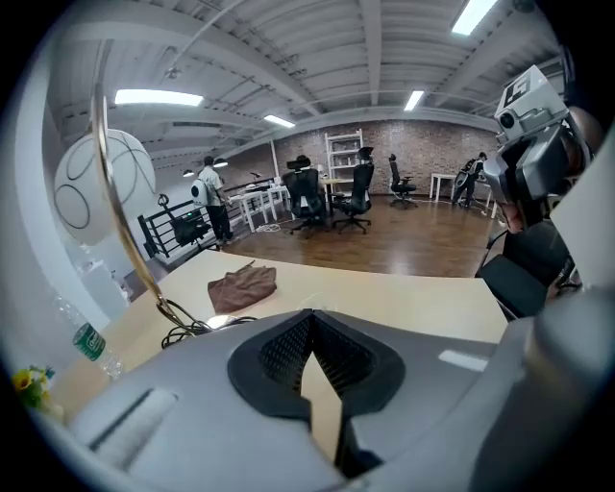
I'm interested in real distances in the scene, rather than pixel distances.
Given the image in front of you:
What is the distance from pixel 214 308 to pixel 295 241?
6.604ft

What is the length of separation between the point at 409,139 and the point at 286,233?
4.33 meters

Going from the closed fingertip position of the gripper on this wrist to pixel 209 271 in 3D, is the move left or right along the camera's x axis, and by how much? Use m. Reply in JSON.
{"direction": "left", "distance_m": 0.349}

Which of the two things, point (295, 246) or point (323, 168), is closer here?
point (295, 246)

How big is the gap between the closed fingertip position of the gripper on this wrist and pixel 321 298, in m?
0.20

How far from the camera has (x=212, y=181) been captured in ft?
6.90

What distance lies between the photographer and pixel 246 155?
4.61 metres

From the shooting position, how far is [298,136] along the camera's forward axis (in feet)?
13.05

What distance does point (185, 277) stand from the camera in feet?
1.36

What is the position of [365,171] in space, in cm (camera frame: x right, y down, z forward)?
(75.0, -94.7, 174.9)

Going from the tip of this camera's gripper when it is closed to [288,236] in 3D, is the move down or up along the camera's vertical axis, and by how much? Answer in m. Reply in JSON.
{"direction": "up", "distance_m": 0.151}

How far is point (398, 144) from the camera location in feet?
10.90

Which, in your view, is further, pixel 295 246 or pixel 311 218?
pixel 311 218

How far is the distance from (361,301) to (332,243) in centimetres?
181.8

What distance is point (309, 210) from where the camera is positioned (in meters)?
2.15

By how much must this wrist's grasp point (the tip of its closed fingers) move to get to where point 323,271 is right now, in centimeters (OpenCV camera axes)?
(2.9, 2.2, 26.3)

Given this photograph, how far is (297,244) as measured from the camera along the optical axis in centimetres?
218.3

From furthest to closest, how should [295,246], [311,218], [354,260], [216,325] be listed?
1. [311,218]
2. [295,246]
3. [354,260]
4. [216,325]

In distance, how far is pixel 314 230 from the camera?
257.3cm

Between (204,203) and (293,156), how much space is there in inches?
129.91

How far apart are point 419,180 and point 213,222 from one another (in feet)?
17.71

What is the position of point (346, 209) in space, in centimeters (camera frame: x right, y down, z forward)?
(56.0, -49.2, 211.9)

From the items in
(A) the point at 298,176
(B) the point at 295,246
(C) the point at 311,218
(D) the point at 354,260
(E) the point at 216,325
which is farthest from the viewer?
(C) the point at 311,218

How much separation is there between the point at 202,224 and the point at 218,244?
1.886ft

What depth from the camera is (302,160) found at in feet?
6.06

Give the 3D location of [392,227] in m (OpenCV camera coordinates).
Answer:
(1.416, -0.260, 2.265)
